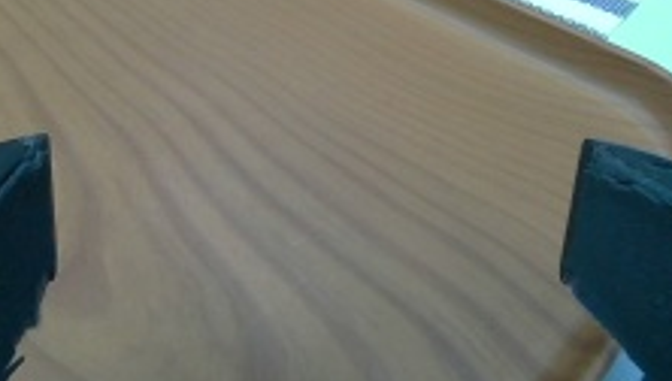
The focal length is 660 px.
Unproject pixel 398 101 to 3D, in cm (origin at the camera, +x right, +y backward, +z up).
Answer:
(1.7, -19.2, 2.6)

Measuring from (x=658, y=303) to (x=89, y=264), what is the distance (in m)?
0.120

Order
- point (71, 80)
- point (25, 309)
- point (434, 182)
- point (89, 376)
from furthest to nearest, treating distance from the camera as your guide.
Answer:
point (71, 80), point (434, 182), point (89, 376), point (25, 309)

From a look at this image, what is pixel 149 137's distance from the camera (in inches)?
7.12

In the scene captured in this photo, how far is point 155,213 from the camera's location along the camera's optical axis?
165mm

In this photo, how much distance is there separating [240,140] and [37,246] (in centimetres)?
10.0

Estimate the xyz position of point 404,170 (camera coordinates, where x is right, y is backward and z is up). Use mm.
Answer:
(17, -177, 6)

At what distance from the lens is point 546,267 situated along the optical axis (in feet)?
0.526

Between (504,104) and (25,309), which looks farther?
(504,104)

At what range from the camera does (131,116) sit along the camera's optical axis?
185 millimetres

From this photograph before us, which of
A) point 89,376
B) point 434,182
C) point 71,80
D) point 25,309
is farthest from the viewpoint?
point 71,80

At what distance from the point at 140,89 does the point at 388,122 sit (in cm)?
7.5

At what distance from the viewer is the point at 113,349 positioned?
0.470 feet

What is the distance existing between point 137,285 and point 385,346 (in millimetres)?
58

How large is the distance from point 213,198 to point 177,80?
47mm

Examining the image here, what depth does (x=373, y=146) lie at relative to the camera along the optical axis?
0.181m

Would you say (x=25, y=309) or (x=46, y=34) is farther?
(x=46, y=34)

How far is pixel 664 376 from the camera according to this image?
8.8cm

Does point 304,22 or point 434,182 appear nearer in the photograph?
point 434,182

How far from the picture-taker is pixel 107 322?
0.482 ft

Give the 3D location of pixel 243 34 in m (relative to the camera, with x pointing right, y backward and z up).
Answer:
(-0.030, -0.209, 0.051)

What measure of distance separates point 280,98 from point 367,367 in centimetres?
8.3

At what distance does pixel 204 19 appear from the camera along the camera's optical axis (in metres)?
0.213
